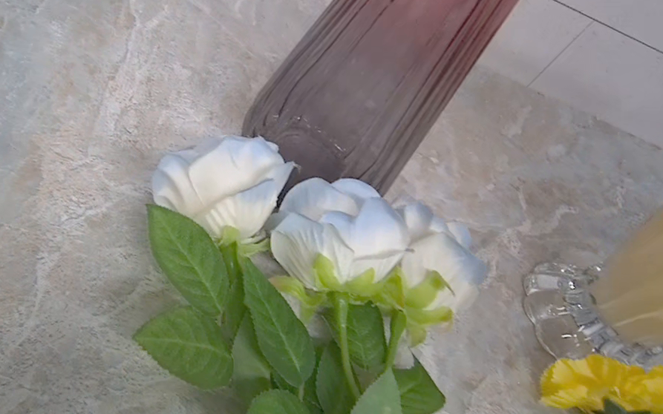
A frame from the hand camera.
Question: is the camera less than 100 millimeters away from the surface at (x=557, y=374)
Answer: No.

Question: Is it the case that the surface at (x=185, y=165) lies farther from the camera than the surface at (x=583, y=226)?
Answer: No.

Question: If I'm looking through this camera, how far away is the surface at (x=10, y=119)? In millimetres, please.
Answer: 252 millimeters.

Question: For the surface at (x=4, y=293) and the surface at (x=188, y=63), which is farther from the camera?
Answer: The surface at (x=188, y=63).

